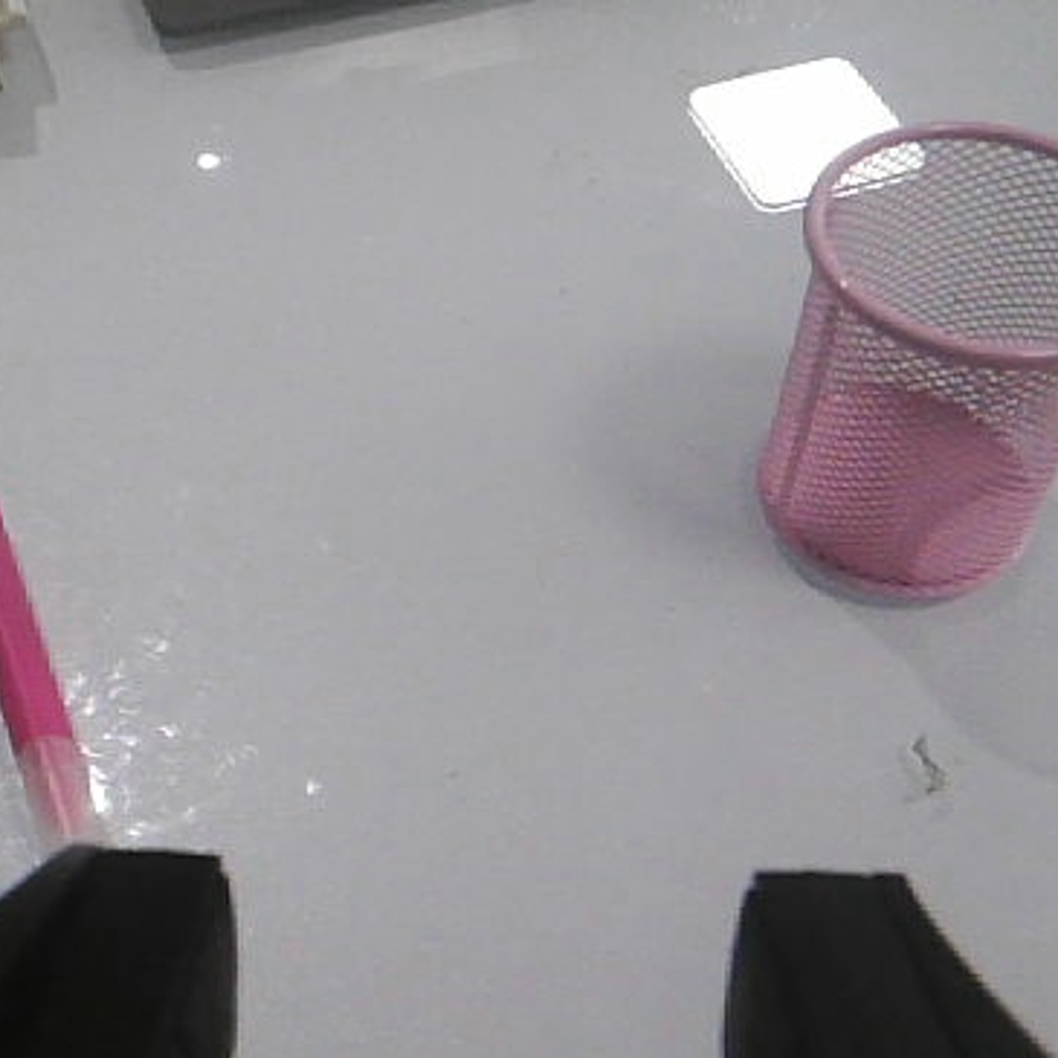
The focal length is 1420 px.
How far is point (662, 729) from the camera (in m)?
0.381
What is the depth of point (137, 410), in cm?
44.6
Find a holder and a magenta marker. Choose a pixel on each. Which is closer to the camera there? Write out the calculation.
Holder: pixel (975, 363), depth ≈ 33.0 cm
Magenta marker: pixel (13, 653), depth ≈ 37.5 cm
Depths: 33.0 < 37.5
Closer to the camera: holder
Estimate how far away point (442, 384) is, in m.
0.454
